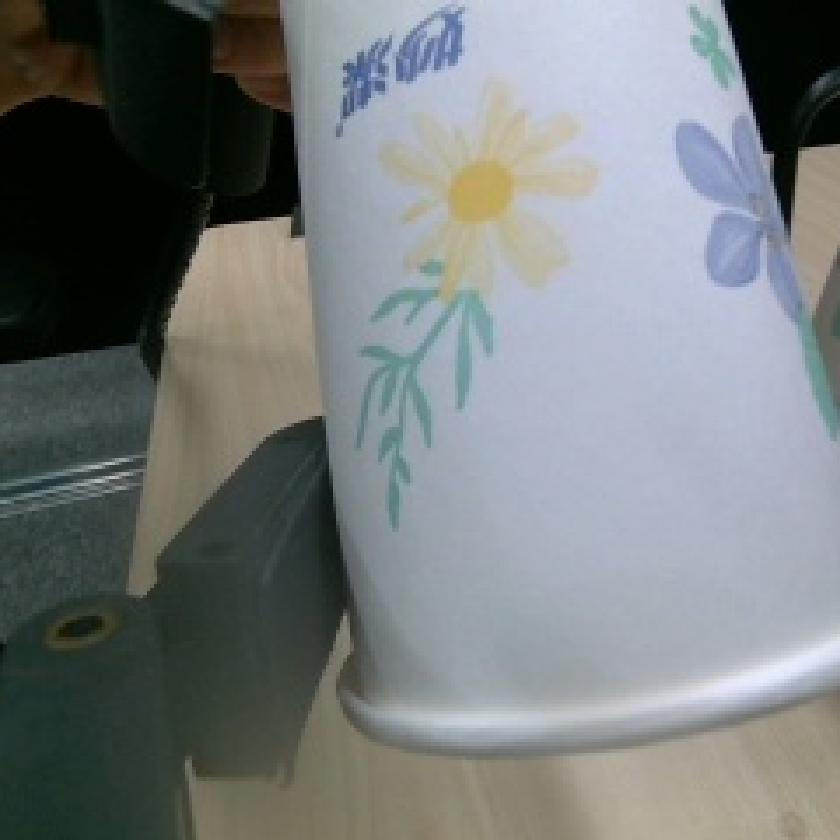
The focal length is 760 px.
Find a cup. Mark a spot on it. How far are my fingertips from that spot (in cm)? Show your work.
Where the fingertips would meet: at (591, 463), depth ≈ 11.2 cm
Cup: at (617, 586), depth ≈ 5.4 cm
Ahead = object depth − fingertip depth = 5.4 − 11.2 = -5.8 cm
Right of the fingertips ≈ -0.3 cm
Down from the fingertips ≈ 0.5 cm
Straight-line distance = √(ahead² + right² + down²) = √((-5.8)² + (-0.3)² + 0.5²) = 5.8 cm
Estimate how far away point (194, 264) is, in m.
0.411
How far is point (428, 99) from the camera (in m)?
0.063
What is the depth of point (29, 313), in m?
0.327
